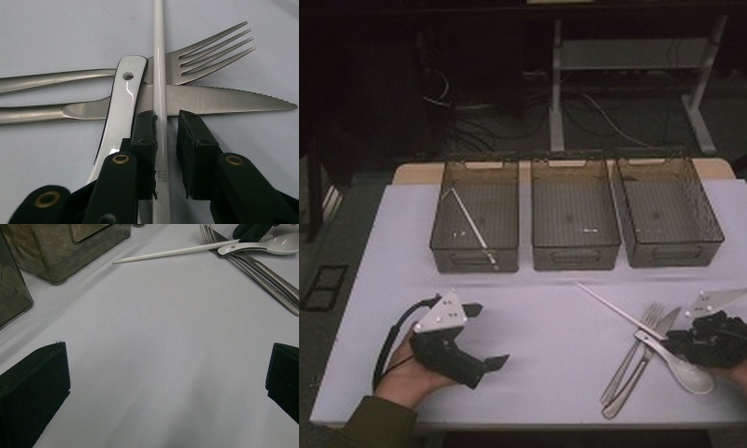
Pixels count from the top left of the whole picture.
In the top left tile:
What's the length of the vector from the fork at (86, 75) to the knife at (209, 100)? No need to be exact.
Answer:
7 centimeters.
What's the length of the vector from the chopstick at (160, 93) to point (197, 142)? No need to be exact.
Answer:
5 centimeters.
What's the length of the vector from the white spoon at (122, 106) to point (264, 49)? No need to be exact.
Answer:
9 centimeters.
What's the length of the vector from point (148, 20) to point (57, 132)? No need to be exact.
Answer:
9 centimeters.
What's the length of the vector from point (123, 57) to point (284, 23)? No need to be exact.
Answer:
11 centimeters.
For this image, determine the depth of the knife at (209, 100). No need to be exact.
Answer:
12 centimeters.
